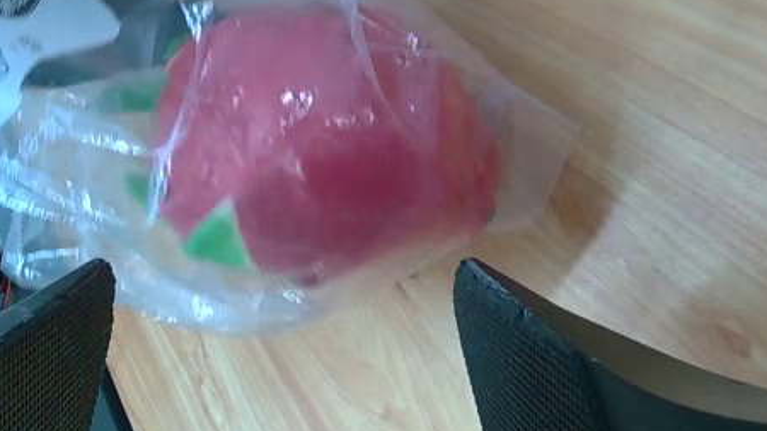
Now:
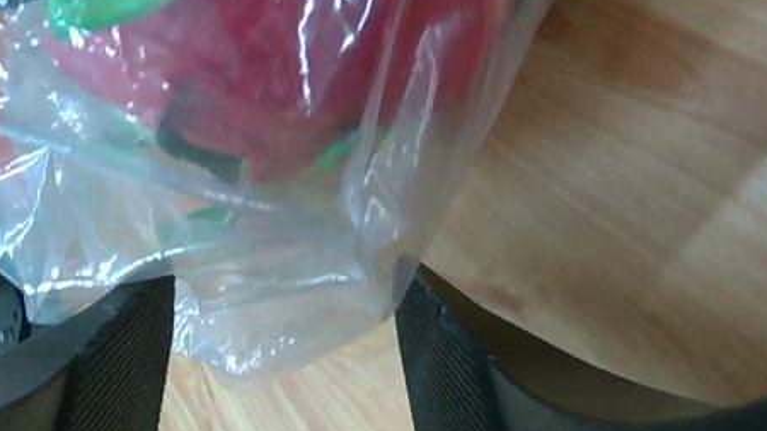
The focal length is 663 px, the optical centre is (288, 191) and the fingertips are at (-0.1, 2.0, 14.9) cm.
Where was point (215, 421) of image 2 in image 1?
[206, 376]
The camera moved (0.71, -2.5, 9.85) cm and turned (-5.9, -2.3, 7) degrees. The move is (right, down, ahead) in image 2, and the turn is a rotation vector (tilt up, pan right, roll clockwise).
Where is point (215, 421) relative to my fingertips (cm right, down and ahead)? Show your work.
In image 1: (206, 376)
Lens distortion: small
With the camera's turn undone = (206, 376) rotated by (5.9, 2.3, -7) degrees = (253, 311)
Disparity in y = 311 - 421 = -110 px
Pixels from centre = 311 - 191 = 120 px
Depth = (focal length × move down - pixels from centre × move ahead) / disparity = (663 × (-2.5) - 120 × 9.85) / (-110) = (-1657.5 - 1182) / (-110) = -2839.5 / (-110) = 25.8 cm
Right of the camera = (x - centre x) × depth / focal length = (215 - 288) × 25.8 / 663 = -2.8 cm
Down from the camera = (y - centre y) × depth / focal length = (421 - 191) × 25.8 / 663 = 9.0 cm
Offset = (right, down, depth) - fingertips = (-2.8, 9.0, 25.8) - (-0.1, 2.0, 14.9) = (-2.7, 7.0, 10.9) cm
If I closed now, would that point be between the fingertips? no
